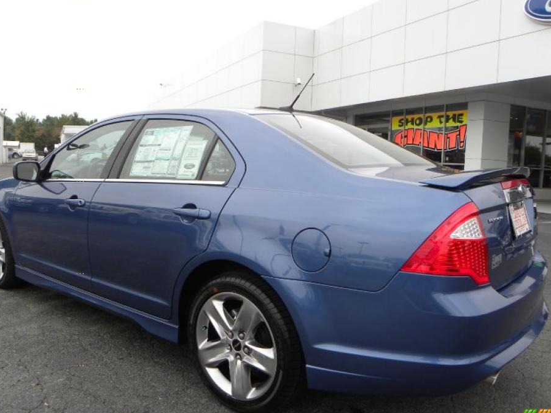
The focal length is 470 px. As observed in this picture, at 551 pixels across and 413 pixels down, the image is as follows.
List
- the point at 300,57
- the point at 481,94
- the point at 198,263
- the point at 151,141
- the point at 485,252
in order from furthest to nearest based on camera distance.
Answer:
1. the point at 300,57
2. the point at 481,94
3. the point at 151,141
4. the point at 198,263
5. the point at 485,252

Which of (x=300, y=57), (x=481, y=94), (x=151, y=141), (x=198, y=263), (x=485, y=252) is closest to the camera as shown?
(x=485, y=252)

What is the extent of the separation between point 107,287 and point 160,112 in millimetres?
1196

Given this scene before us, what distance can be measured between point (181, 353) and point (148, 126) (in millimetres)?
1512

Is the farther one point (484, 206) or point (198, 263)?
point (198, 263)

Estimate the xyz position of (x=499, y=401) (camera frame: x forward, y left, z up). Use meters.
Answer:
(2.61, -1.22, -1.07)

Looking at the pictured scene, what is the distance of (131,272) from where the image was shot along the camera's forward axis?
9.29ft

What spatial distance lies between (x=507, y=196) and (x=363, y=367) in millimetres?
1049

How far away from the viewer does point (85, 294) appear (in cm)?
324

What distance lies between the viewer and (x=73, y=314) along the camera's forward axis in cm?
369

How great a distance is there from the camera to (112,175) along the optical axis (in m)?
3.15

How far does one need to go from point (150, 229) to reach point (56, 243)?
1.13 m

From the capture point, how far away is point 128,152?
3142mm

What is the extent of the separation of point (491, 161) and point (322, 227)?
14601 mm

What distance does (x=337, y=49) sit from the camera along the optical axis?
18491 millimetres

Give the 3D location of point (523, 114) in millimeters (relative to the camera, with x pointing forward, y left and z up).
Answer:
(15831, -8276, 3067)

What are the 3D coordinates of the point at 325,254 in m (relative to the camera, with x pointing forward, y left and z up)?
(2.04, -0.21, -0.21)

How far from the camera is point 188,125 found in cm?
291

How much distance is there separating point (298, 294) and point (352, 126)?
64.6 inches

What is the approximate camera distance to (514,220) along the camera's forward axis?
2.26 m

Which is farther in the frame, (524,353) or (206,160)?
(524,353)

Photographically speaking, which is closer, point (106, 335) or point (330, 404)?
point (330, 404)

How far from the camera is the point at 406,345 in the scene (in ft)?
6.35
